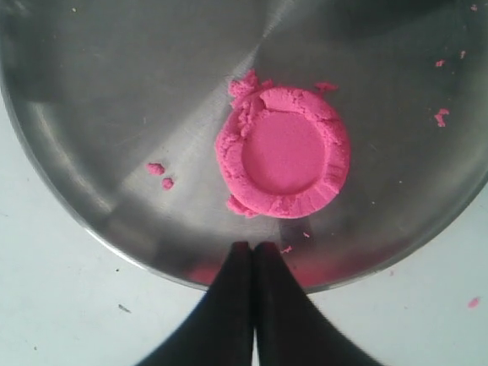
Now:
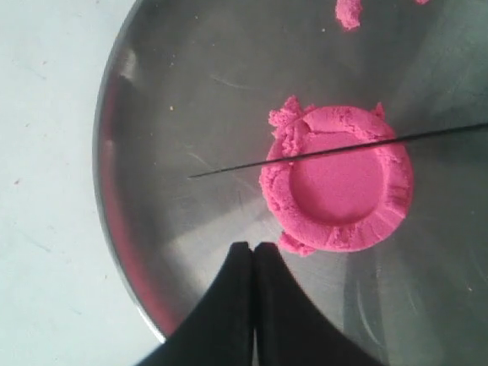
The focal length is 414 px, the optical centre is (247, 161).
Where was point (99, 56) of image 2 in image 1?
out of view
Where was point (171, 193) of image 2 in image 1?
[83, 95]
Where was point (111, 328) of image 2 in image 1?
[39, 226]
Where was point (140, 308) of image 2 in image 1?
[64, 204]
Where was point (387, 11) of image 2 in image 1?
out of view
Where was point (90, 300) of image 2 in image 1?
[16, 203]
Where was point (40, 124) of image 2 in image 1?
out of view
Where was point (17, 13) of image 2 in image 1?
out of view
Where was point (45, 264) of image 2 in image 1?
out of view
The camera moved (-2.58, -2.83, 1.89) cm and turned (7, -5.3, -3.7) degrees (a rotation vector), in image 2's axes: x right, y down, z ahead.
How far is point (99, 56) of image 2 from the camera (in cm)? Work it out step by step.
Same point in image 1: out of view, so can't triangulate
Depth ≈ 22.7 cm
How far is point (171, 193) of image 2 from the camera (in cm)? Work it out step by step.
Same point in image 1: (83, 95)
Lens distortion: small
Corrected for the turn = (83, 95) rotated by (-7, 5.3, 3.7) degrees = (130, 139)
Shift in y = 139 − 193 = -54 px
Pixels from centre = 139 − 161 = -22 px
Depth = (focal length × move down − pixels from centre × move ahead) ÷ shift = (414 × (-2.83) − (-22) × 1.89) ÷ (-54) = (-1171.62 − (-41.58)) ÷ (-54) = -1130.04 ÷ (-54) = 20.9 cm
